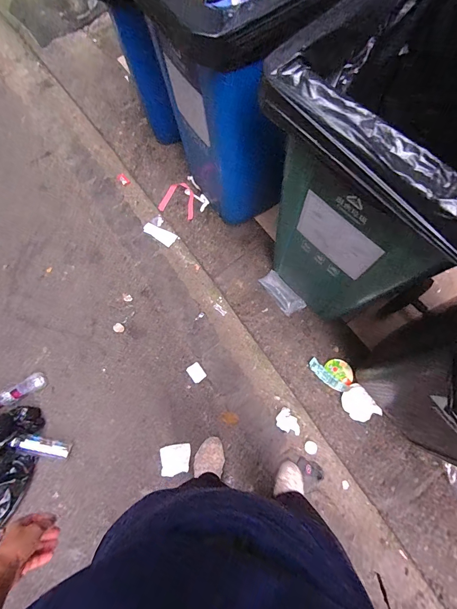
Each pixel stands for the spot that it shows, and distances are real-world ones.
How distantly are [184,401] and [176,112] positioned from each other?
1.001 metres

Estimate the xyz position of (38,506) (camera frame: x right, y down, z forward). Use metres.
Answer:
(-0.614, 0.649, 1.036)

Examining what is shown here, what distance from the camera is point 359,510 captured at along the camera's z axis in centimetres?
109.2

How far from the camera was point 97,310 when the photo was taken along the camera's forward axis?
1270mm

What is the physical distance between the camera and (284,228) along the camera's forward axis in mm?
876

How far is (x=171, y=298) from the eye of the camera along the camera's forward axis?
4.225 feet

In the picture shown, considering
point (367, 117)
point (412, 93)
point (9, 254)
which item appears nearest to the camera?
point (367, 117)

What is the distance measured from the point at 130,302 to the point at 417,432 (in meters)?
1.076

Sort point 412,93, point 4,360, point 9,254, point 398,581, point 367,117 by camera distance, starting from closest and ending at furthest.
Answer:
point 367,117 → point 412,93 → point 398,581 → point 4,360 → point 9,254

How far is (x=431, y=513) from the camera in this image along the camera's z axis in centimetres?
102.0

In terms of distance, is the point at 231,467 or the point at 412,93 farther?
the point at 231,467

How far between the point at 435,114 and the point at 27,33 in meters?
2.225

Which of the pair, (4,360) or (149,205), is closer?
(4,360)

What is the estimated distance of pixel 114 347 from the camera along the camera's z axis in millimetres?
1229

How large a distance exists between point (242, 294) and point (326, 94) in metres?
0.866

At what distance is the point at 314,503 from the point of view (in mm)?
1103

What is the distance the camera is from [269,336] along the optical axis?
1195 millimetres

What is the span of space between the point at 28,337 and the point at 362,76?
140.8 centimetres

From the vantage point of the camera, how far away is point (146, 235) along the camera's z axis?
1.345 metres

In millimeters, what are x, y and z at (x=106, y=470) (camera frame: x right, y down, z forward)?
(-422, 568, 1109)

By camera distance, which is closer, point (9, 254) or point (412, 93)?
point (412, 93)

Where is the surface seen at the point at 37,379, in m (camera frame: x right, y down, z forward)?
(-0.712, 0.276, 1.160)

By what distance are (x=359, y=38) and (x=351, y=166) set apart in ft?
0.849
